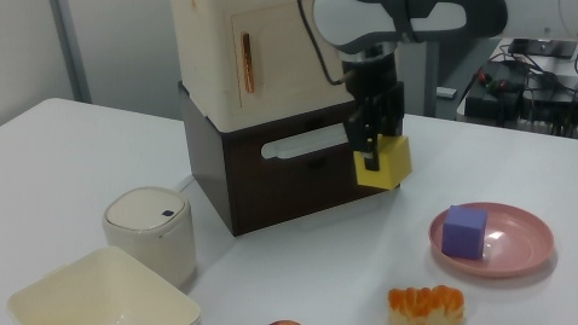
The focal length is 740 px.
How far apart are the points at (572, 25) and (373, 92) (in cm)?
36.6
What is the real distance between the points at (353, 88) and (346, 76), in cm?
2.0
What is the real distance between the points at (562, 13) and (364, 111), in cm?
38.5
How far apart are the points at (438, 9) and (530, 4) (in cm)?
9.1
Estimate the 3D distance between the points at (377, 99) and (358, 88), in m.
0.04
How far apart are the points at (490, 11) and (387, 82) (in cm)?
31.2
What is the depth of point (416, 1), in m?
0.77
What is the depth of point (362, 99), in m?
1.04
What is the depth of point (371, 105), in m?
1.05
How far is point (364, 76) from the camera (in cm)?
102.2
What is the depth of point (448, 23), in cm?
75.9
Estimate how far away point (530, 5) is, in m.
0.71
